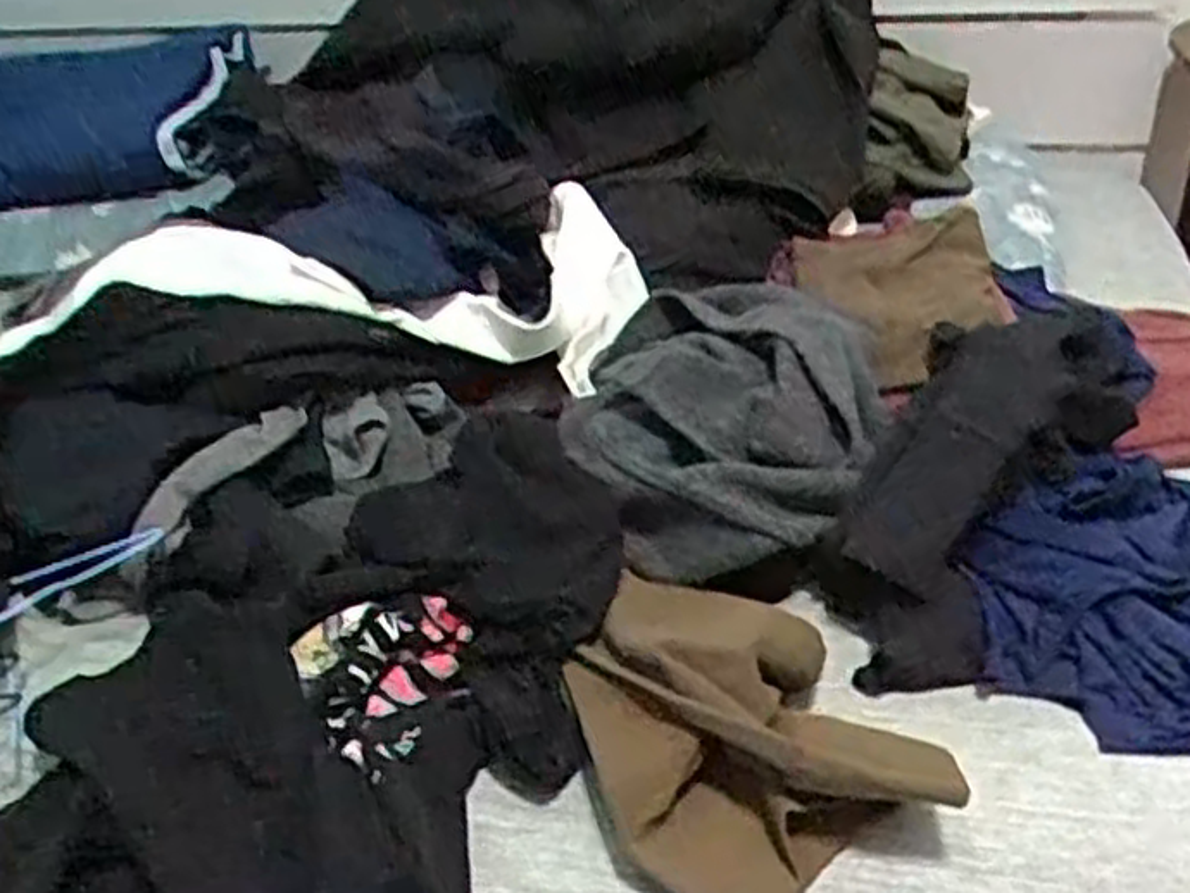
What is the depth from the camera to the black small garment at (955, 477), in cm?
85.1
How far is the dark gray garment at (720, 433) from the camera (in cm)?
88.6
